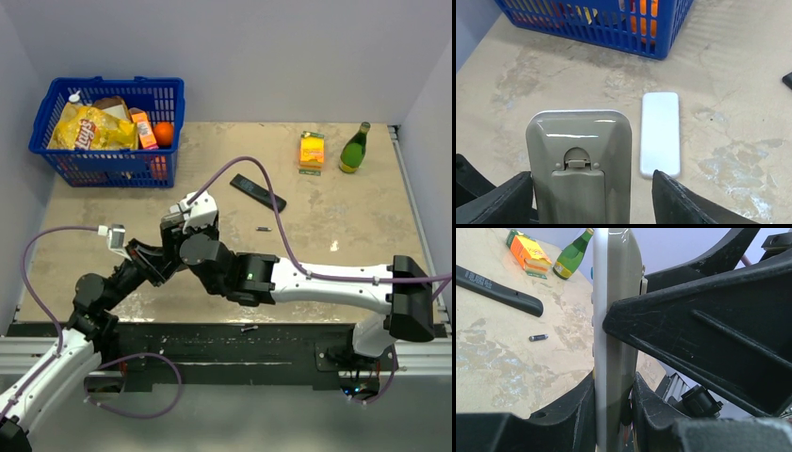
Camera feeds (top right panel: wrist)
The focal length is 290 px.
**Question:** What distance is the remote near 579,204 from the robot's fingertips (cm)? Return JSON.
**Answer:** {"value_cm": 1.8}

